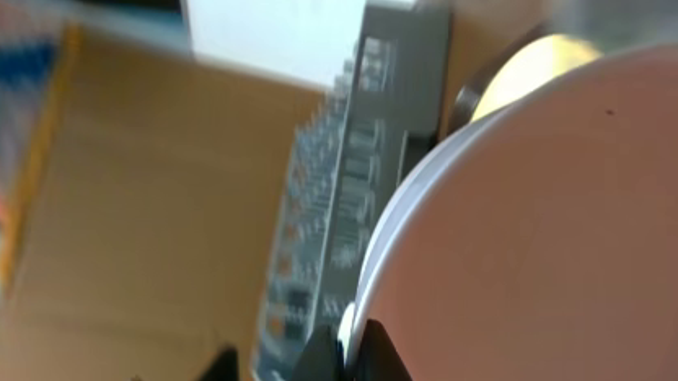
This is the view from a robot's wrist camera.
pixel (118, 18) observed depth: 111.9 centimeters
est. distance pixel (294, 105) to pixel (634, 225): 111.1 centimeters
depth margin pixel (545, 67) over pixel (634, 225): 22.7 centimeters
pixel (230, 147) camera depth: 115.3 centimeters
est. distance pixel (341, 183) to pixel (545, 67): 25.5 centimeters
